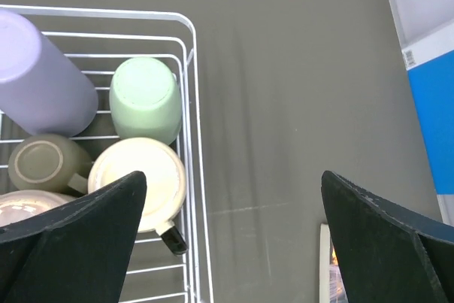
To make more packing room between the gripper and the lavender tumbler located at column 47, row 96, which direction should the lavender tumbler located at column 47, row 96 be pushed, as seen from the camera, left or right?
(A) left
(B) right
A
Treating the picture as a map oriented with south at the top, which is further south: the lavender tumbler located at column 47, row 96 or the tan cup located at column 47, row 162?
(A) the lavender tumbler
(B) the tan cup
A
